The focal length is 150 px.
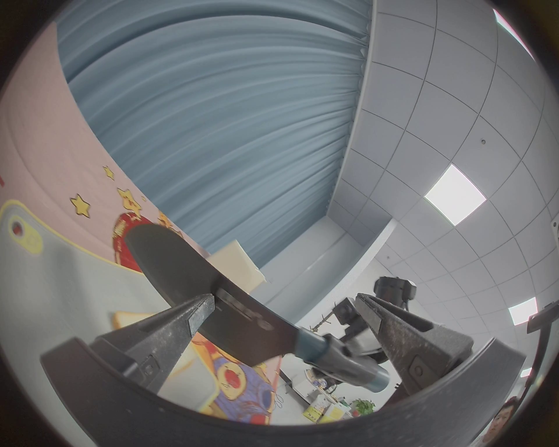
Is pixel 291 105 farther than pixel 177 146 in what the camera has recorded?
Yes

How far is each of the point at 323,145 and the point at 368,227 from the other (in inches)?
72.23

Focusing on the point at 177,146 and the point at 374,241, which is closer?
the point at 177,146

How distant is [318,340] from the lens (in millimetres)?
80

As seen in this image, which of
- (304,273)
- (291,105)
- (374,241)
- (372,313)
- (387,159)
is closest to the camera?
(372,313)

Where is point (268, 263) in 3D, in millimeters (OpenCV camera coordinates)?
(-210, 813, 2988)

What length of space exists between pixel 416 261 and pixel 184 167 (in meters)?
3.36

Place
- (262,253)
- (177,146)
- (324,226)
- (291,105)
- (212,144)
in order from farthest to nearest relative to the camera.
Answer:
(324,226) > (262,253) > (291,105) > (212,144) > (177,146)

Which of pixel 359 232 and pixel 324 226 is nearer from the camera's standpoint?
pixel 359 232

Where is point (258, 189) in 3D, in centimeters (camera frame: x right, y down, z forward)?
(-19.5, -32.5, 145.3)

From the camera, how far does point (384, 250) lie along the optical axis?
2.56 metres

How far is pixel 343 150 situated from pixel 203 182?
2.01 metres

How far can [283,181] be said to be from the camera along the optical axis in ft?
5.32

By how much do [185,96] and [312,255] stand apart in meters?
3.05

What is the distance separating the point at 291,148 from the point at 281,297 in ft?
8.10

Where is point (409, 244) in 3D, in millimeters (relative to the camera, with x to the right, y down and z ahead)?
(2139, 343, 1995)

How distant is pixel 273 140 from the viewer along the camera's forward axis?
1.18 meters

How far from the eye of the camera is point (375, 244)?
72.73 inches

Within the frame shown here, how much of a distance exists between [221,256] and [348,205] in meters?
2.73

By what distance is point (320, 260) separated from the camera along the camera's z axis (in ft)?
9.81

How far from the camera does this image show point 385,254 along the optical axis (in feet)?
8.54

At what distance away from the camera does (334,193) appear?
9.480 feet

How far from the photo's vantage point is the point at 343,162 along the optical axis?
87.31 inches
